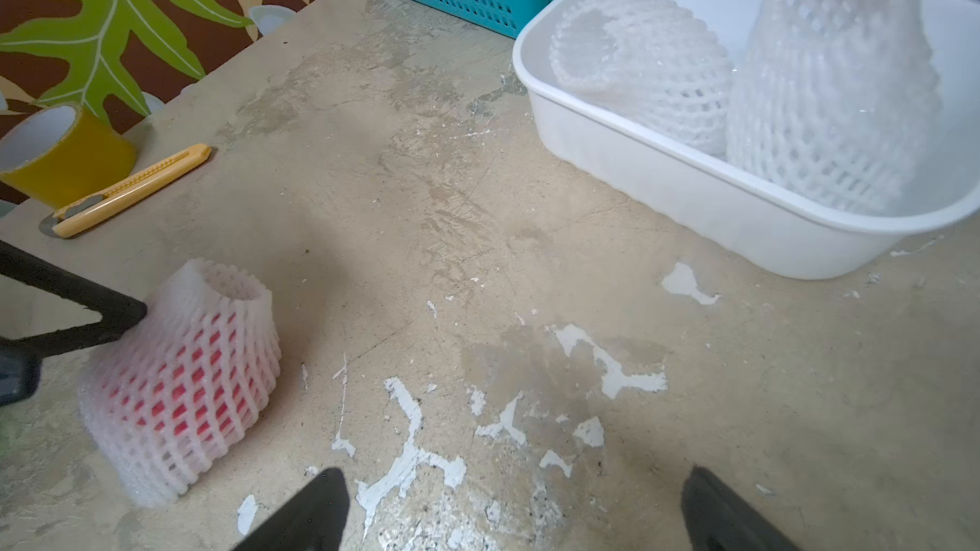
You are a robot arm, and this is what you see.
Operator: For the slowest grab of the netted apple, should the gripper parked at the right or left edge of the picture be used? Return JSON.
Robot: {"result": "right"}
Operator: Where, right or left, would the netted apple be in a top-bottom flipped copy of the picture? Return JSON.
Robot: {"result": "left"}
